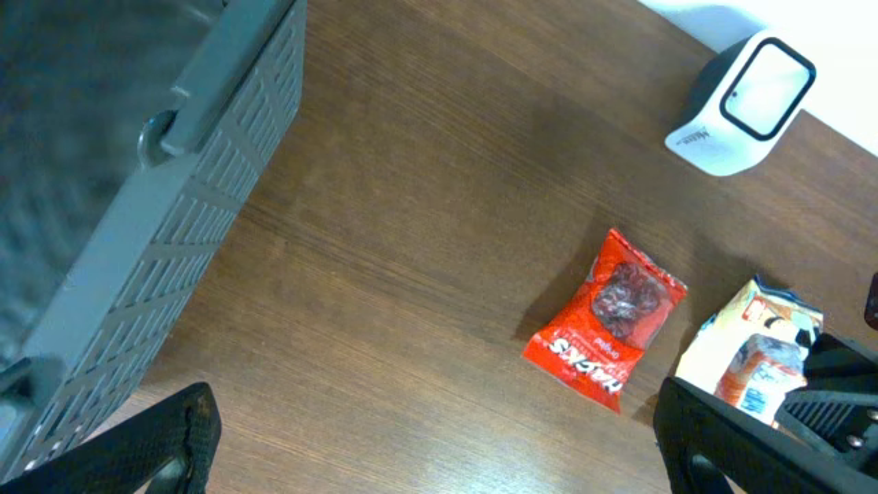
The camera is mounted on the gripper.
Input: Check the distance from my fingertips to the red packet. Report lengths in cm. Answer in JSON.
Output: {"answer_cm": 38.8}
Input: With a tolerance of 5 cm, is the gripper pointed at the grey basket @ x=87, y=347? Answer in JSON.
Output: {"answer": false}
Input: Question for the scene: gripper goes 3.3 cm ahead in its facing direction — is the grey basket still beyond it? Answer in JSON.
Output: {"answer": true}
